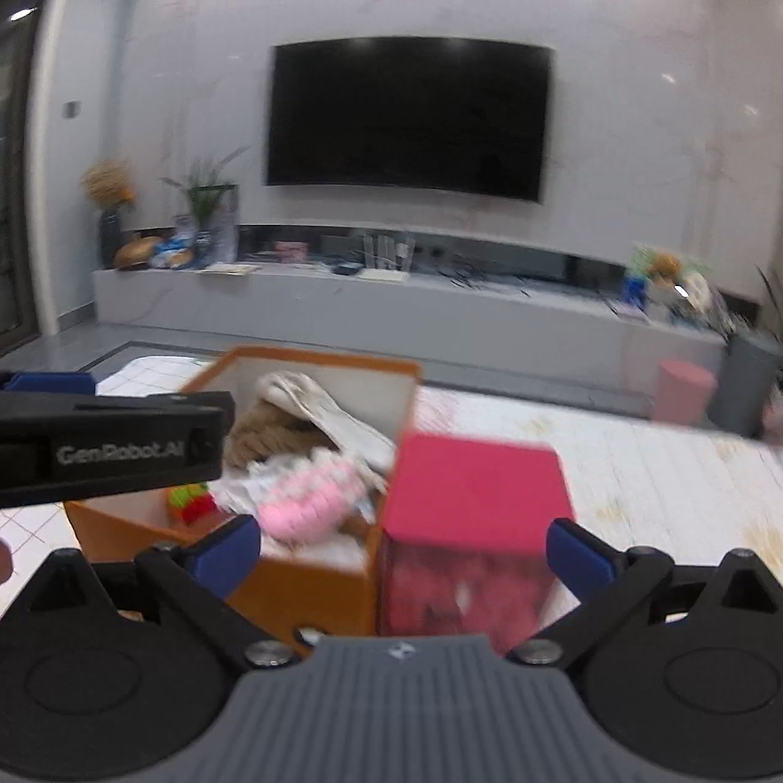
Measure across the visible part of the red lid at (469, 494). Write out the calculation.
Physical size ≈ 11.6 cm
Endpoints: (390, 486), (570, 505)
Apparent size = sqrt((570 - 390)^2 + (505 - 486)^2) = 181 px
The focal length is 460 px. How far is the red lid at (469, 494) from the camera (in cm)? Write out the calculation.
Distance = focal length * physical size / apparent size = 460 * 11.6 / 181 = 29.5 cm
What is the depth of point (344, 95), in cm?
154.9
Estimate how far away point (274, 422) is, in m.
0.419
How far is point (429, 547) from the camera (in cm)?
24.7
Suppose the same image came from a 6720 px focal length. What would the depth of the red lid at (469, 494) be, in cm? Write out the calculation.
Distance = focal length * physical size / apparent size = 6720 * 11.6 / 181 = 430.7 cm
